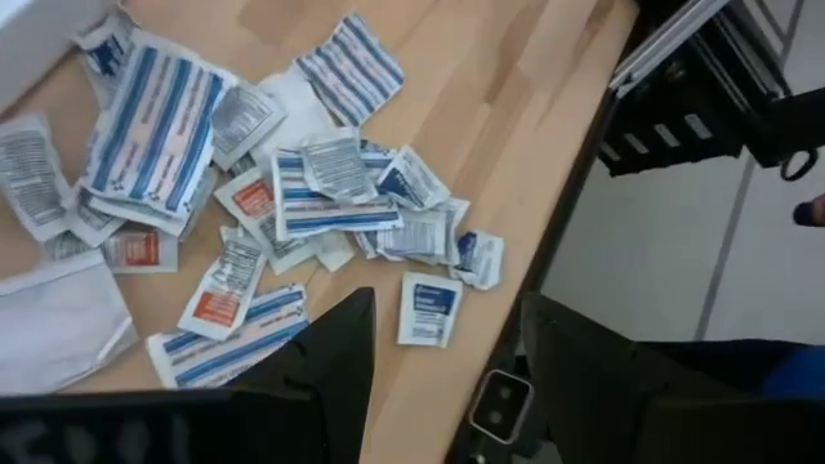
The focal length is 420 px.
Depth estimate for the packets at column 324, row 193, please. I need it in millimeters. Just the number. 255
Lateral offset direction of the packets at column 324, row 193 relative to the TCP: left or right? left
